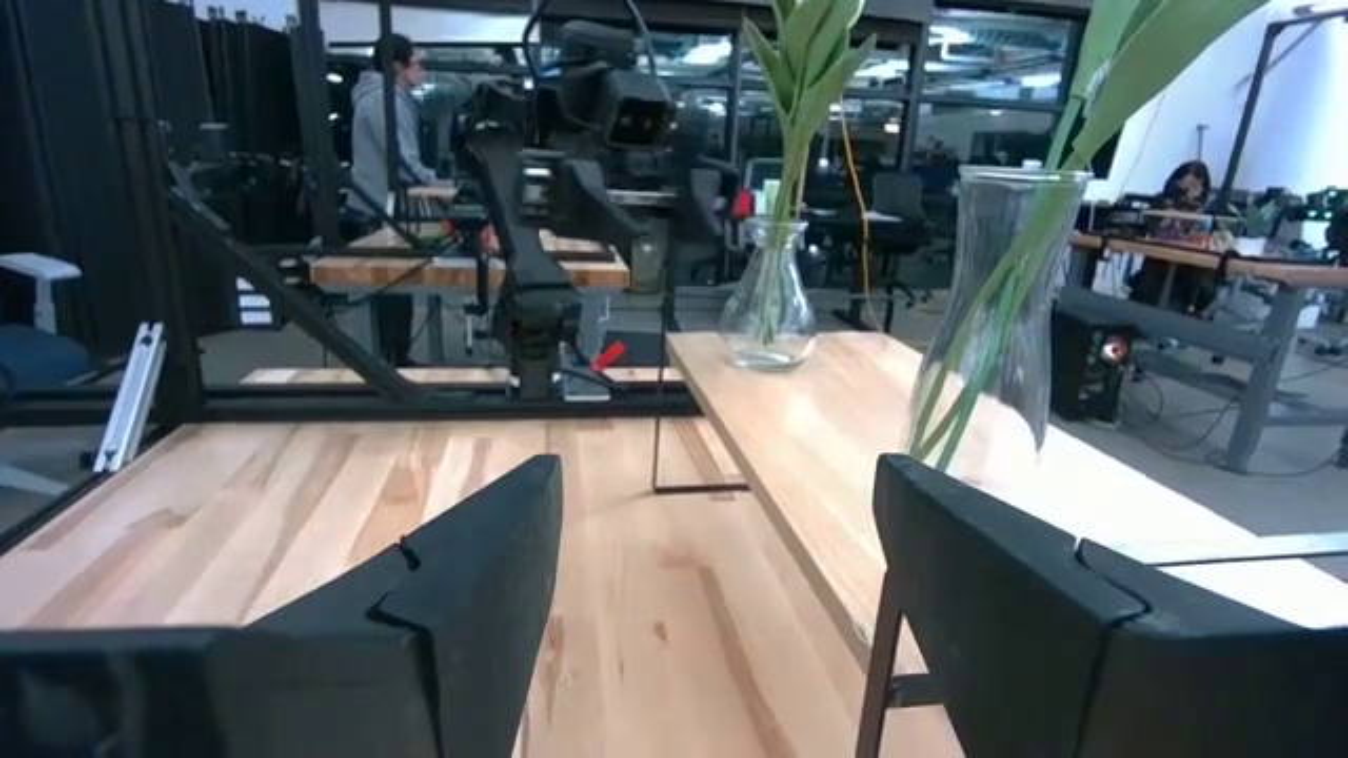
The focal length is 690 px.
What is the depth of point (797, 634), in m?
0.437
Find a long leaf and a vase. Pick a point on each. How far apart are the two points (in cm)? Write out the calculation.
Long leaf: pixel (1167, 51), depth ≈ 21.5 cm
Vase: pixel (769, 312), depth ≈ 47.8 cm
Gap in the image plane ≈ 10.8 cm
Depth gap = 47.8 - 21.5 = 26.3 cm
Straight-line distance = √(gap in the image plane² + depth gap²) = √(10.8² + 26.3²) = 28.4 cm
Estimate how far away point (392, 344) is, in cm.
177.7
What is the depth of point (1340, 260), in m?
2.591
